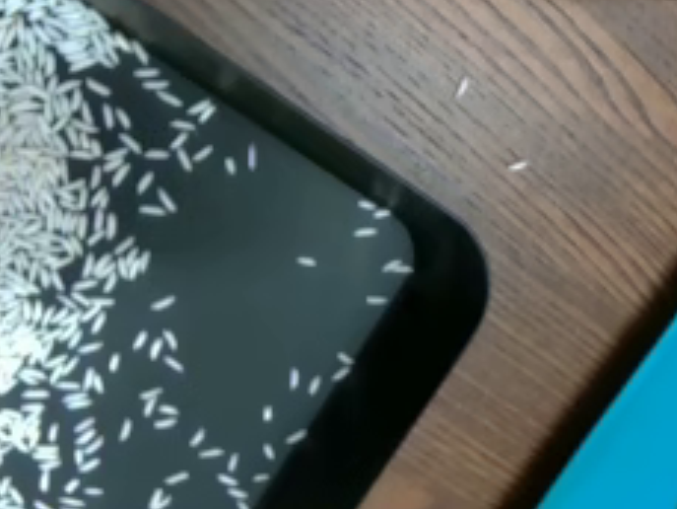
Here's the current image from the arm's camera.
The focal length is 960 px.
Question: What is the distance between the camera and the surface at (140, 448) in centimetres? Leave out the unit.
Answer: 30.5

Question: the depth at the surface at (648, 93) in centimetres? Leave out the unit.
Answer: 31.5

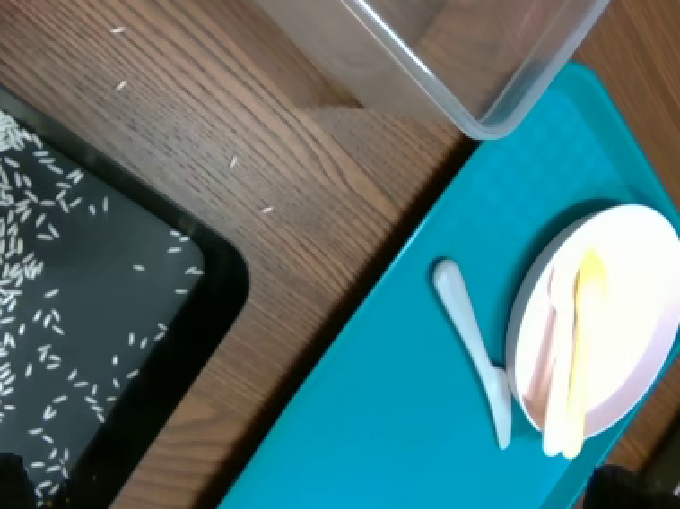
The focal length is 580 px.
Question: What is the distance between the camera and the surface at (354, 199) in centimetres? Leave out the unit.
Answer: 34.0

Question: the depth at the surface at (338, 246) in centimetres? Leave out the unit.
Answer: 34.2

